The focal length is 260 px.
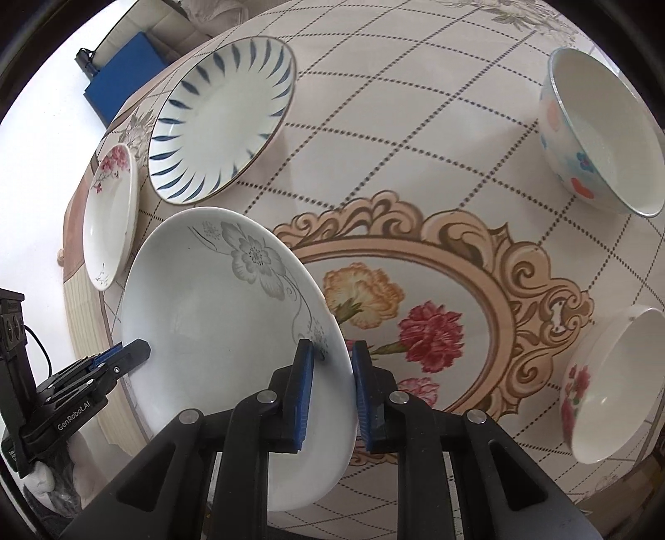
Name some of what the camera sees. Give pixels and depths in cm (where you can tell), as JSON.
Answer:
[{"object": "pink-rose plate", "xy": [110, 216]}, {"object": "spotted bowl", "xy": [603, 137]}, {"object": "grey flower", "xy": [257, 257], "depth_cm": 13.3}, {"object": "blue-leaf plate", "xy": [220, 121], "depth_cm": 19.6}, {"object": "blue box", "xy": [121, 75]}, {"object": "tablecloth", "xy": [416, 166], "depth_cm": 15.0}]

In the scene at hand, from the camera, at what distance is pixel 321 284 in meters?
0.18

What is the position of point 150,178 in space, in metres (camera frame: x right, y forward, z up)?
(-0.179, 0.193, 0.103)

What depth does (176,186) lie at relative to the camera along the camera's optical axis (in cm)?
19.9

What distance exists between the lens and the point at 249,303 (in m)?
0.14

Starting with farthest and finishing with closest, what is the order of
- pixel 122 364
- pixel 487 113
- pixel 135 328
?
1. pixel 135 328
2. pixel 122 364
3. pixel 487 113

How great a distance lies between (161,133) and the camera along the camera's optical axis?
0.20 m

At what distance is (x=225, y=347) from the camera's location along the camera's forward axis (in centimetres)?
15.7

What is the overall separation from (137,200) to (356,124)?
248 mm

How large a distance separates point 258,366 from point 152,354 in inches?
4.68

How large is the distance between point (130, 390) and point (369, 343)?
412mm

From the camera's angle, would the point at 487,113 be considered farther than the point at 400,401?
Yes

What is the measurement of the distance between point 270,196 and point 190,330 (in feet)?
0.39

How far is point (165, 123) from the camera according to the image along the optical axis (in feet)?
0.64

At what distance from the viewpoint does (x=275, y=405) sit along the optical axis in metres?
0.07

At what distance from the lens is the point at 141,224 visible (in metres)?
0.25

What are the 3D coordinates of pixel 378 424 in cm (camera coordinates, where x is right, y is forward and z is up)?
(1.4, 6.6, -4.2)

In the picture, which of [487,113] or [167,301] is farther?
[167,301]
